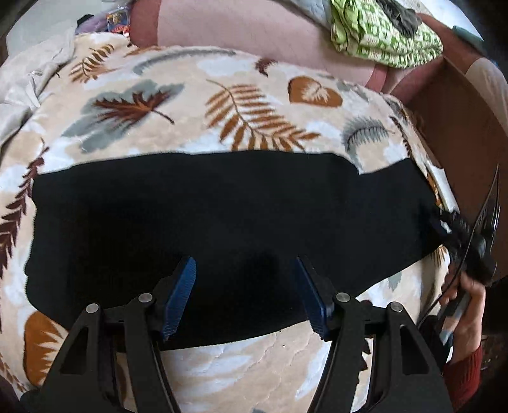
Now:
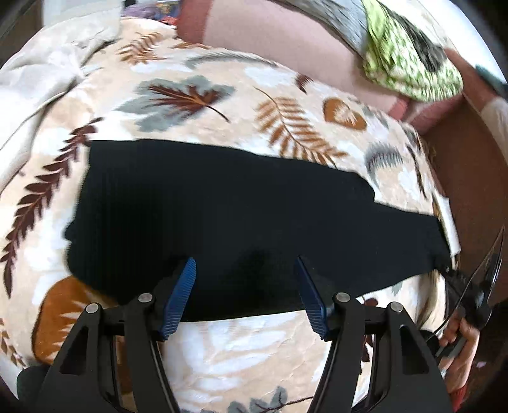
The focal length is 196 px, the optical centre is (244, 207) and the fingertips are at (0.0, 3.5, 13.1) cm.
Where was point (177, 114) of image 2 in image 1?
[120, 126]
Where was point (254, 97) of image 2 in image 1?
[206, 90]
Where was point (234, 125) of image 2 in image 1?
[180, 126]
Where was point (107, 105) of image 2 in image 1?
[56, 132]
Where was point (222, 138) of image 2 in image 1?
[164, 143]
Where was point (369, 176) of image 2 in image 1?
[348, 156]
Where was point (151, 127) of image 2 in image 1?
[93, 147]
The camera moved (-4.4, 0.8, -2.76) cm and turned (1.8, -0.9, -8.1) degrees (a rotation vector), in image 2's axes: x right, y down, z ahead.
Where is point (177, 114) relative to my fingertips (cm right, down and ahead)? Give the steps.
In image 1: (120, 126)
Lens distortion: too large to triangulate
Estimated depth ≈ 21.1 cm
Right of the camera ≈ -8.1 cm
Down from the camera ≈ -11.4 cm
From the fingertips = (right, down, depth) − fingertips = (-8.1, -11.4, 21.1) − (0.0, 3.5, 13.1) = (-8.1, -14.9, 8.0) cm
Is that point where the fingertips would close? no
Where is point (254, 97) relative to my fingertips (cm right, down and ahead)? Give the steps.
In image 1: (206, 90)
Lens distortion: too large to triangulate
Estimated depth ≈ 27.4 cm
Right of the camera ≈ 1.7 cm
Down from the camera ≈ -17.4 cm
From the fingertips = (right, down, depth) − fingertips = (1.7, -17.4, 27.4) − (0.0, 3.5, 13.1) = (1.7, -20.9, 14.3) cm
Is that point where the fingertips would close? no
